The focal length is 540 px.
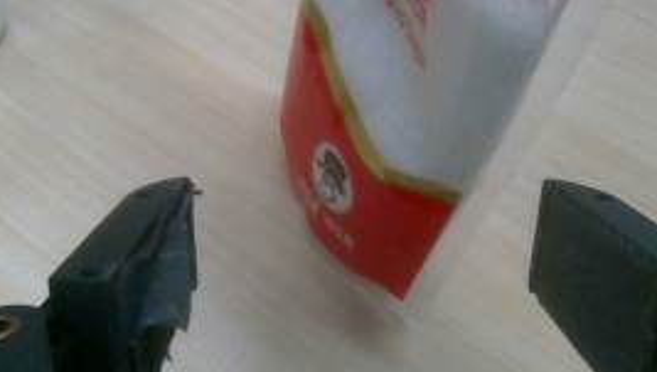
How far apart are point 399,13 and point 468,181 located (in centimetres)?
4.6

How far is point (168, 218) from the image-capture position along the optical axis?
84 mm

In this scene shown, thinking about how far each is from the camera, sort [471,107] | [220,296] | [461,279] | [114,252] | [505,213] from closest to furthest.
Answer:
[114,252], [471,107], [220,296], [461,279], [505,213]

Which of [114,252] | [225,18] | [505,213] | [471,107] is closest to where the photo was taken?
[114,252]

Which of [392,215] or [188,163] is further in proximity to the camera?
[188,163]

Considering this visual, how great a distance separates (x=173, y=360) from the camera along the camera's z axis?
15.6 centimetres

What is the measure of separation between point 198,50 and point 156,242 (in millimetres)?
194

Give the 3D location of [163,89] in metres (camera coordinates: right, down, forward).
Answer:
(-0.072, -0.042, 0.230)

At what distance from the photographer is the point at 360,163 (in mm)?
151

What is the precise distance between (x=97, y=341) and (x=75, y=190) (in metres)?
0.135

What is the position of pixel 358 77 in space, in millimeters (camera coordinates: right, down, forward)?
(8, -31, 150)

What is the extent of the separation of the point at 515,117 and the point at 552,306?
0.043 m

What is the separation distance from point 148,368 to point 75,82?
7.10 inches

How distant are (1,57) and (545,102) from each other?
21.5 cm

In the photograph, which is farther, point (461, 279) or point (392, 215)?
point (461, 279)

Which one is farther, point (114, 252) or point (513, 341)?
point (513, 341)

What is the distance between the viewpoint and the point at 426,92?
0.129 meters

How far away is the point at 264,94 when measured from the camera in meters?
0.243

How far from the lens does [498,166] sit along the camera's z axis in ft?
0.428

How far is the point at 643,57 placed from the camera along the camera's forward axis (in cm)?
35.6

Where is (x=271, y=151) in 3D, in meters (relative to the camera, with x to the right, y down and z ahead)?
(-0.024, -0.014, 0.221)

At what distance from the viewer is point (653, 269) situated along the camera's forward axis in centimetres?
7.1

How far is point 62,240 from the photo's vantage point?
6.78 inches
